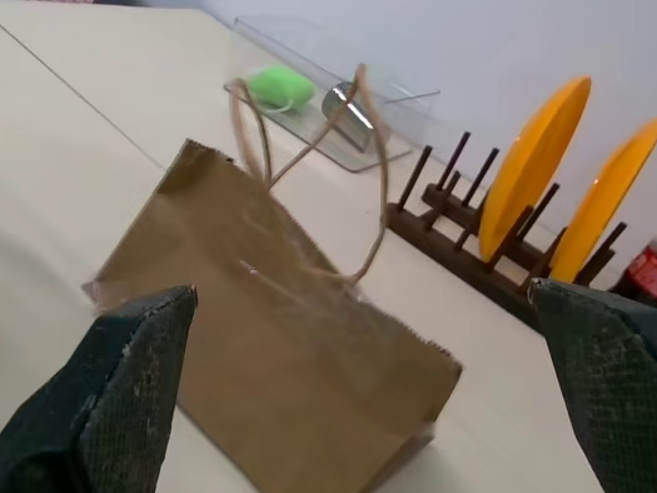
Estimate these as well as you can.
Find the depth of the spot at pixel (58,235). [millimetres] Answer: 354 mm
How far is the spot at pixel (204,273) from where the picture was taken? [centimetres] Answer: 27.6 cm
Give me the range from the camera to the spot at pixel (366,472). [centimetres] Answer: 23.4 cm
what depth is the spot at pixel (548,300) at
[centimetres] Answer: 9.8 cm
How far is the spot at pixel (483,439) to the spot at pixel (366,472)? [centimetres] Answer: 14.8 cm
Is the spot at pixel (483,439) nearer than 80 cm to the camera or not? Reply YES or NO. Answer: YES
